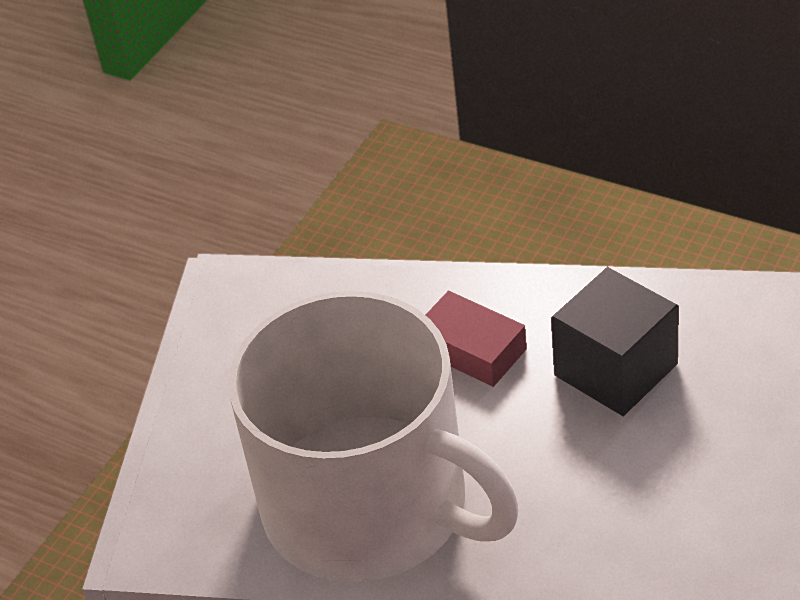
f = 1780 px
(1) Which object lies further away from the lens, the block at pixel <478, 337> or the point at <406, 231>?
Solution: The point at <406, 231> is the more distant one.
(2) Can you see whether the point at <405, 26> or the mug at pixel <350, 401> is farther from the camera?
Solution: The point at <405, 26>.
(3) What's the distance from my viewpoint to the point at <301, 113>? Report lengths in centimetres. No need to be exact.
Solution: Estimated at 301 centimetres.
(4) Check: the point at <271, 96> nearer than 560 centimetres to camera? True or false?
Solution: true
